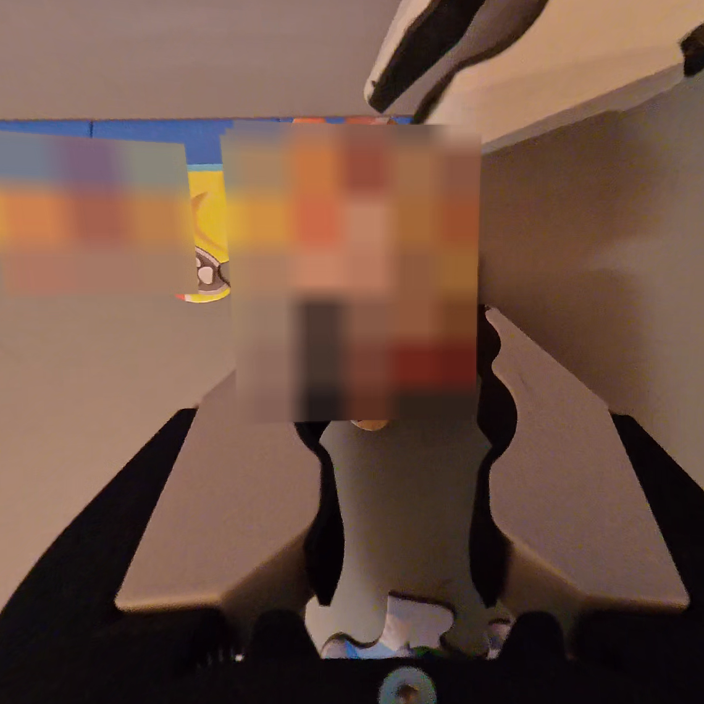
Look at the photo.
Point (453, 510) farther than point (591, 484) by? [millimetres]
82 millimeters.
Can you tell how far point (458, 482) is from the camera? [millimetres]
156 millimeters.
depth of point (21, 622)
[millimetres]
66 millimeters.
what is distance of point (552, 467) to the camera
[millimetres]
78 millimeters.
Roughly how far is point (470, 699) from point (453, 510) in the actual scene? [millimetres]
111 millimeters.
Which is nearer to us in this shot, point (470, 699) or point (414, 19)?
Point (470, 699).
